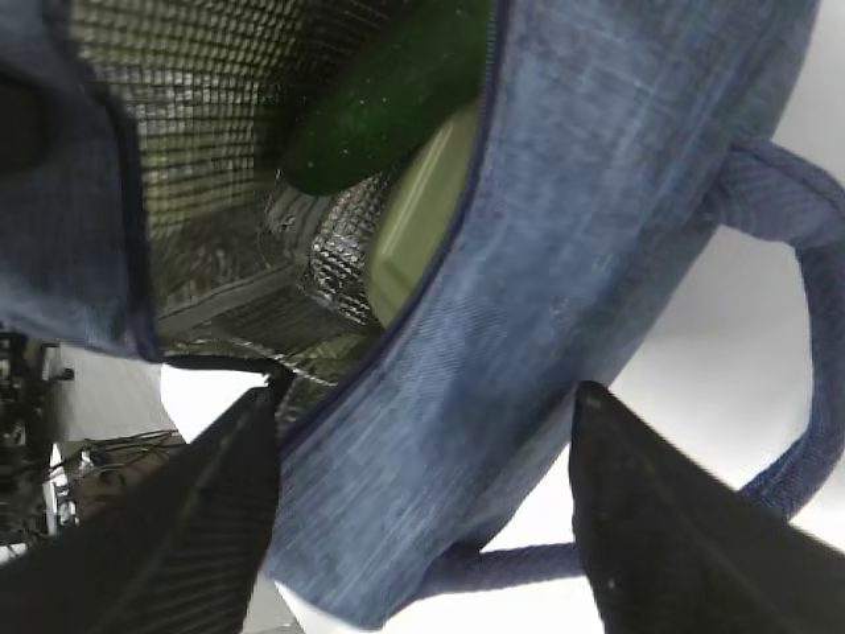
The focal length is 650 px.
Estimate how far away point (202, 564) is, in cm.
8.2
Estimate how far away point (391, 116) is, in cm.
23.5
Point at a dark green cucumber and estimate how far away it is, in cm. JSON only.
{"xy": [384, 93], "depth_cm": 23.1}
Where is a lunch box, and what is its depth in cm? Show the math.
Pixel: (423, 218)
Opposite edges: (371, 307), (474, 100)
Size in pixels = √((474 - 371)² + (307 - 100)²) = 231 px
True size ≈ 9.5 cm
Distance = focal length × true size / size in pixels = 650 × 9.5 / 231 = 26.7 cm
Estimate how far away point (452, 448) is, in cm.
13.1
